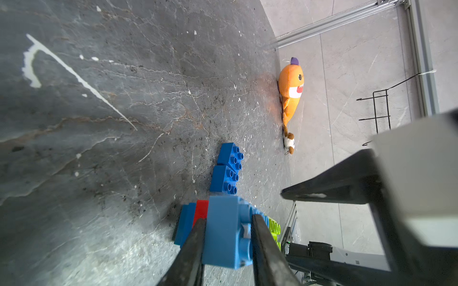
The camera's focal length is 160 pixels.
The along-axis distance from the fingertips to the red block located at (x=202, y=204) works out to 3.0 cm.
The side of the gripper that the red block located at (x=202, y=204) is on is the left.
